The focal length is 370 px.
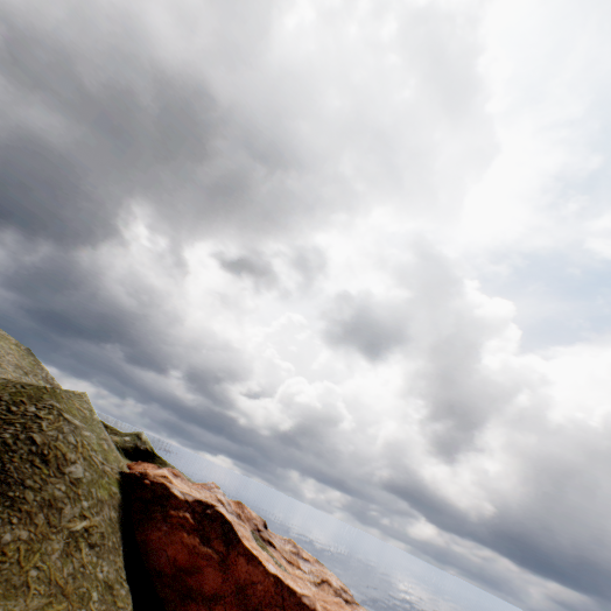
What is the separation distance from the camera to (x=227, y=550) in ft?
99.2

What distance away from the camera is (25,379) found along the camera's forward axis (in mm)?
53724

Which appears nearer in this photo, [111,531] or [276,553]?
[111,531]

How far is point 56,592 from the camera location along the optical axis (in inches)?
794

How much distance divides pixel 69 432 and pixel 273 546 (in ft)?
103

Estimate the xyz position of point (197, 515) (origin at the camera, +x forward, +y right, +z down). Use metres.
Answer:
(31.71, -9.75, 18.97)

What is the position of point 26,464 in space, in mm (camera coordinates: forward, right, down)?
(25084, -19917, 11429)

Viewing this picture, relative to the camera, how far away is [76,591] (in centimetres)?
2129

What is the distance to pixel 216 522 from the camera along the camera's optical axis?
31447 millimetres

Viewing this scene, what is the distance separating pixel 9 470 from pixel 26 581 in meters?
7.50

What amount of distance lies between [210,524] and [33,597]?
14474 millimetres

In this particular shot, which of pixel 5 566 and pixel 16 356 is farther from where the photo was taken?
pixel 16 356

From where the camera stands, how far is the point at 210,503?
32.9 metres

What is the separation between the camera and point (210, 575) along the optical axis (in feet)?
94.5

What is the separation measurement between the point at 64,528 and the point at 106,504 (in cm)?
477

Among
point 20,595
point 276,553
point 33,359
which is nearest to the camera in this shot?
point 20,595

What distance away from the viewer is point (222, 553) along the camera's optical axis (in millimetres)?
30035

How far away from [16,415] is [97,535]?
11.5 meters

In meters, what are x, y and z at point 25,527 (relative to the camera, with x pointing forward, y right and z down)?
(21.52, -17.39, 13.82)

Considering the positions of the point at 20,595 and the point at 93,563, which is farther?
the point at 93,563

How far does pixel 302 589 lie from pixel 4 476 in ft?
85.1

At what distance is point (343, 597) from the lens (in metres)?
46.5

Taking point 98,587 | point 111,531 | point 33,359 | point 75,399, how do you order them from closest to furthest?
point 98,587 < point 111,531 < point 75,399 < point 33,359
